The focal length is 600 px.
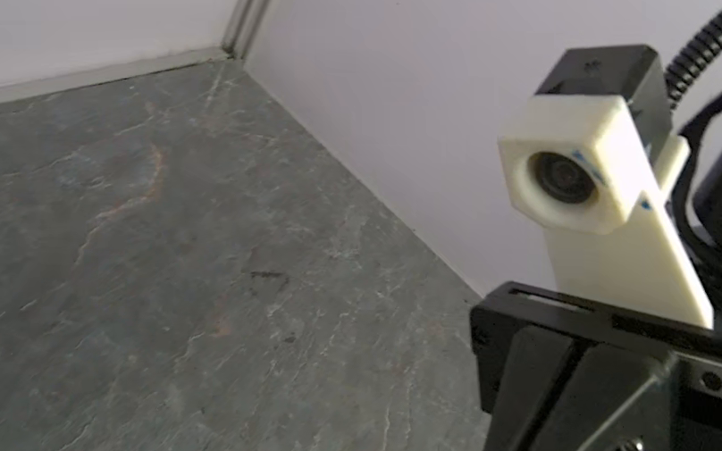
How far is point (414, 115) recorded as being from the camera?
2.579 feet

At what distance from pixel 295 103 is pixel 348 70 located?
0.11 metres

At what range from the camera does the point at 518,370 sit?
18.6 cm

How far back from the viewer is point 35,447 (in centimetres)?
42.8

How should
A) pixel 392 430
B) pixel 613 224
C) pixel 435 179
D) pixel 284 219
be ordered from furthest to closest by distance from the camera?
pixel 435 179 > pixel 284 219 > pixel 392 430 > pixel 613 224

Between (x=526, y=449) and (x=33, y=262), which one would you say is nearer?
(x=526, y=449)

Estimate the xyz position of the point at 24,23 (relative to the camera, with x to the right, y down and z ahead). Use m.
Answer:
(-0.333, -0.190, 0.608)

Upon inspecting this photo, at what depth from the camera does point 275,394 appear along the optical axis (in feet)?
1.76

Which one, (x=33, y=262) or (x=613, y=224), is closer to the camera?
(x=613, y=224)

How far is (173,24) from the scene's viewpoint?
30.66 inches

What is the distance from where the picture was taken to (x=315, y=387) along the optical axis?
0.56 m

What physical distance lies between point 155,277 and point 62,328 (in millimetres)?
89

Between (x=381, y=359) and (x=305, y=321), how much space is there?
85mm

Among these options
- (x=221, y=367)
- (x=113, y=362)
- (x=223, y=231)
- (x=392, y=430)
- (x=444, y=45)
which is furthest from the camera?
(x=444, y=45)

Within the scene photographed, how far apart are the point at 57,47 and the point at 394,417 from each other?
0.51m

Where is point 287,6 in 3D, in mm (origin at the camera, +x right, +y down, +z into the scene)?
(-101, -289, 832)

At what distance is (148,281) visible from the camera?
549 mm

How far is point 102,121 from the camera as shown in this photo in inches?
25.59

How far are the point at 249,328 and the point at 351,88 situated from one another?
376 mm

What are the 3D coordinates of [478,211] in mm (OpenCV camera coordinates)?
(156, -20, 782)

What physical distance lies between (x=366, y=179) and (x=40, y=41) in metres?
0.42

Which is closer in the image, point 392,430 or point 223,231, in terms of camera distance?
point 392,430

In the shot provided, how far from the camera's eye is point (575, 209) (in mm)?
168
